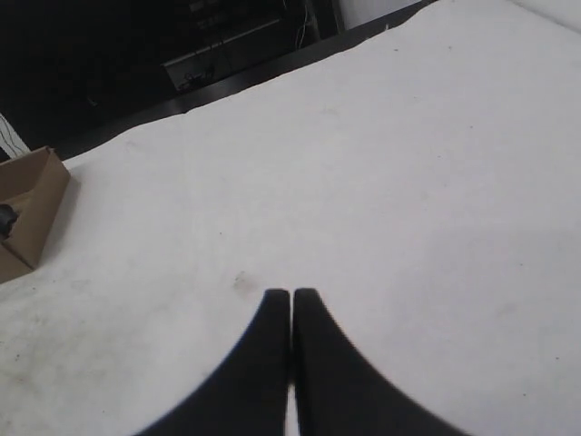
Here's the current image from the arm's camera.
viewer distance to the box near (27, 210):
40.7 cm.
measured distance the box near (27, 210) to the spot at (359, 344):
32.7 cm.
range delta the spot at (70, 76) minus the spot at (359, 344):
80.5 cm.
range the spot at (70, 76) to the spot at (346, 341):
114.6 cm.
